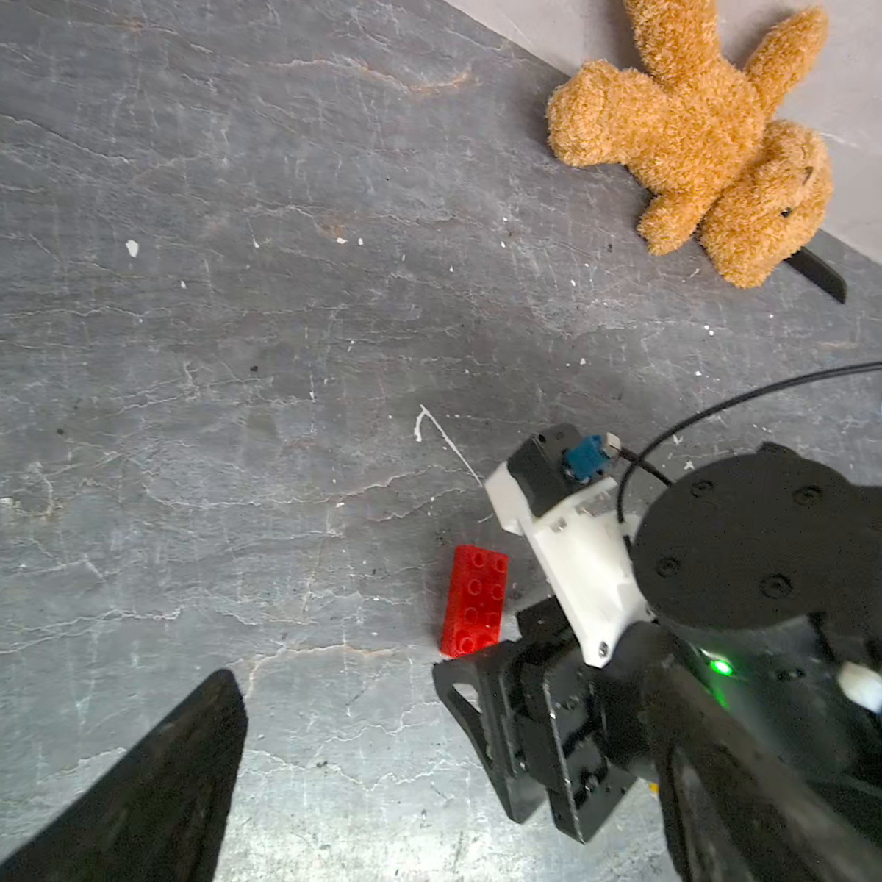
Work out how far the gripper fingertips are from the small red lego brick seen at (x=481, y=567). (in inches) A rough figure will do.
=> Close to 9 in.
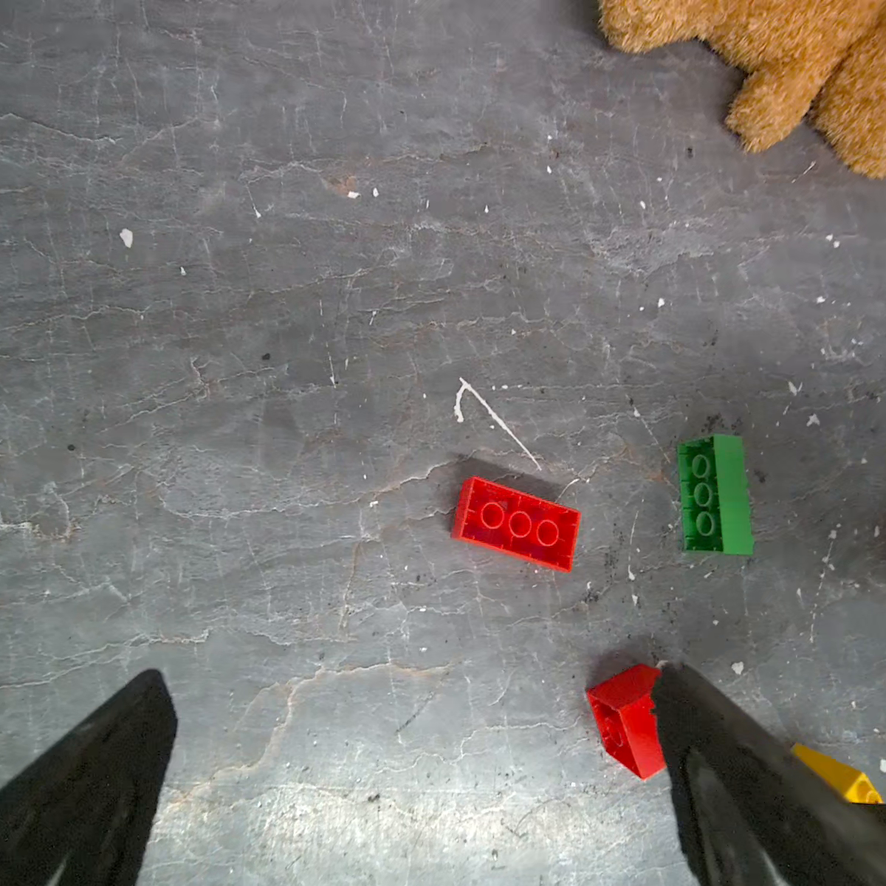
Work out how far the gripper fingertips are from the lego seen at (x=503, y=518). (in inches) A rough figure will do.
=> Close to 7 in.
